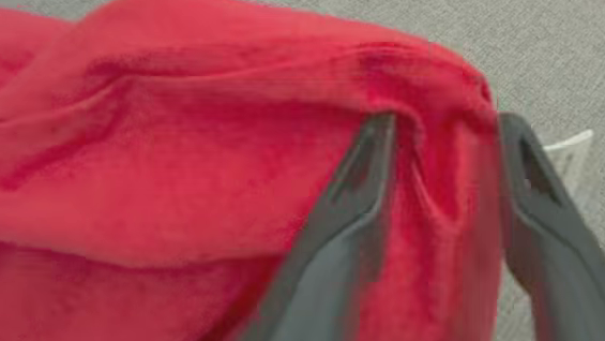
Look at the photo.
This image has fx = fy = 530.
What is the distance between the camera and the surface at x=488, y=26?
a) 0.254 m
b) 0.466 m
a

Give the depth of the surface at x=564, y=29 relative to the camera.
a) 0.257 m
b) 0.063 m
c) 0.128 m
a

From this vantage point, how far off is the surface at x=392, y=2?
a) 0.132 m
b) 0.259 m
b

